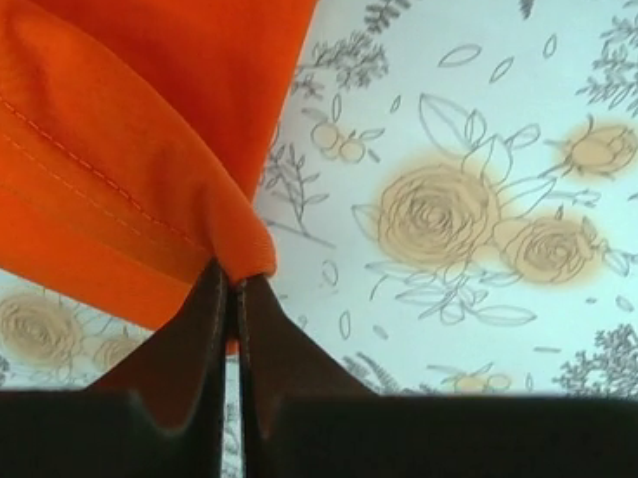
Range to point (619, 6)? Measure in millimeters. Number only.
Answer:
201
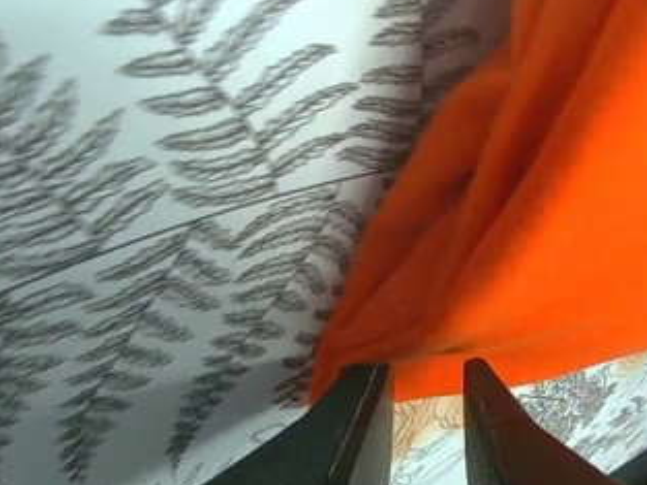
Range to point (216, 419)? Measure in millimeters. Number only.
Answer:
136
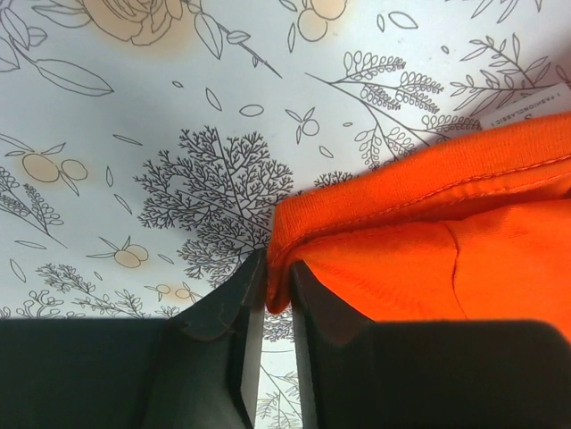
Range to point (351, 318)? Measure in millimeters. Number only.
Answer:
78
